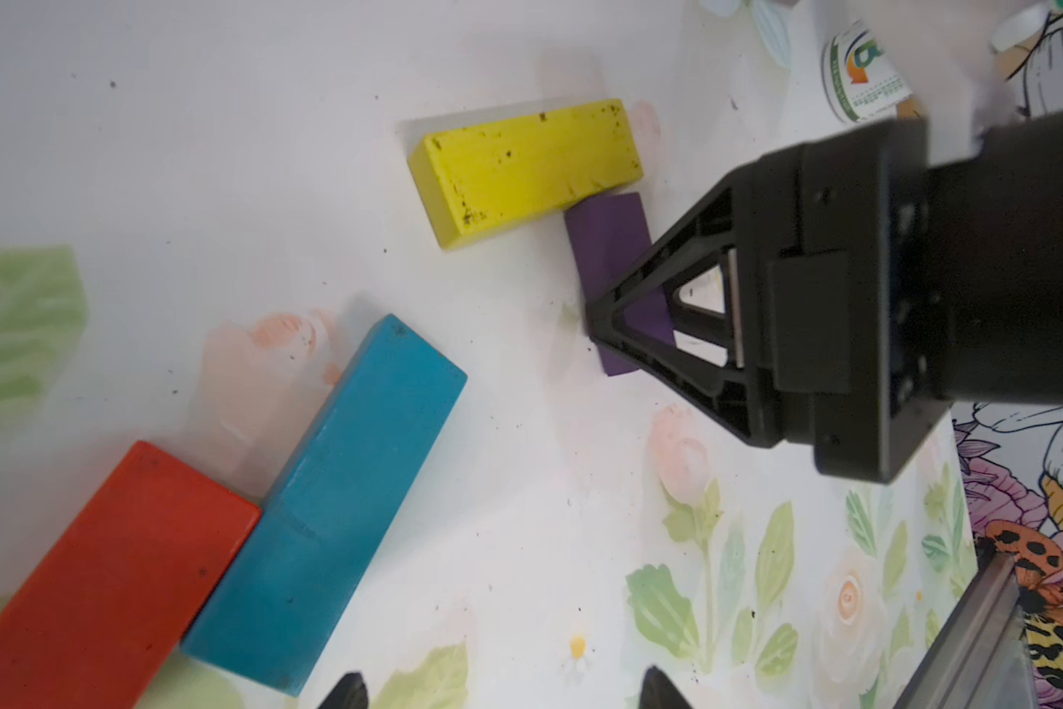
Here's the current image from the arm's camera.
Question: I'm curious how wide the light blue block @ (268,618) is. Use inches. Reply in plain English.
Answer: Approximately 1.2 in.

Question: how far away is the light blue block @ (268,618) from the camera in this shot
Use inches. Reply in plain English.
Answer: About 4.6 in.

